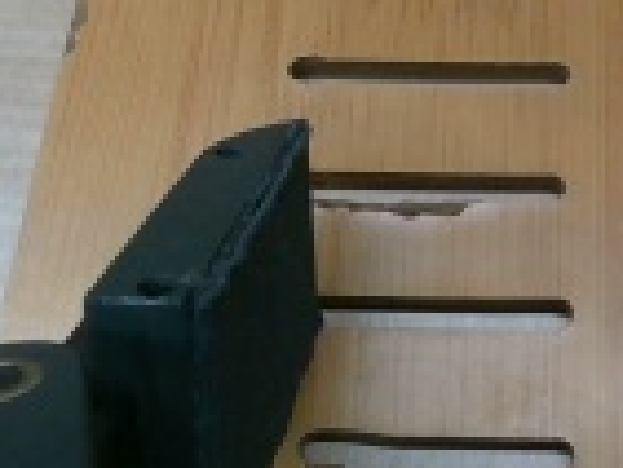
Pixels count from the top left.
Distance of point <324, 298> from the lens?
97 millimeters.

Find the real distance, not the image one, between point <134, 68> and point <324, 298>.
Somewhere around 34 millimeters.

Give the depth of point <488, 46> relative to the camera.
103 millimeters.

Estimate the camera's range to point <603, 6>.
It's 102 millimeters away.

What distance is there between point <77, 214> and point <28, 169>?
Straight line: 25 millimeters.

